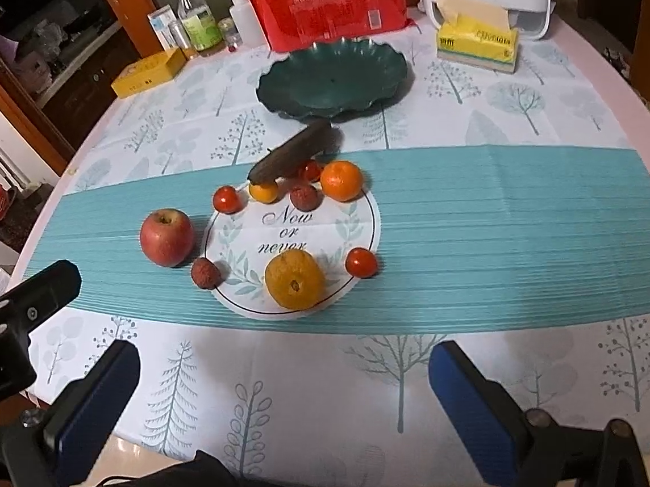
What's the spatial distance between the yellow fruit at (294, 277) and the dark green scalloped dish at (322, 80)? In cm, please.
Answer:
37.7cm
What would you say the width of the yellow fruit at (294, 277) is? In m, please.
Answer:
0.048m
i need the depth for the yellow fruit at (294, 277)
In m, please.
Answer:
0.293m
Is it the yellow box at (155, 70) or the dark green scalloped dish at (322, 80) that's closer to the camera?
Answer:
the dark green scalloped dish
